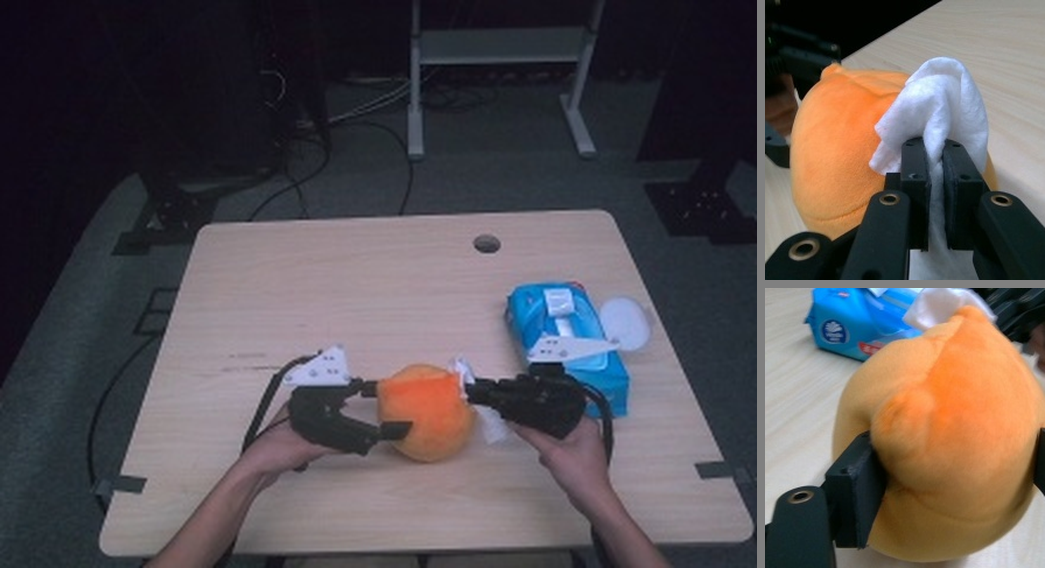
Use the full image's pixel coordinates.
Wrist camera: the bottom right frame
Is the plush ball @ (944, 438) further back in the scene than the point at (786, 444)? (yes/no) no
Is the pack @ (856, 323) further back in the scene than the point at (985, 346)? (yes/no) yes
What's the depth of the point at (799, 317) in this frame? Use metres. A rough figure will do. 0.39 m
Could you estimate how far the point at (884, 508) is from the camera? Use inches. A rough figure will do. 4 in
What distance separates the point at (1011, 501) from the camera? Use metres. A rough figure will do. 0.09 m
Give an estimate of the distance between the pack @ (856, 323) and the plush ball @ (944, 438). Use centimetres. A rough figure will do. 25 cm
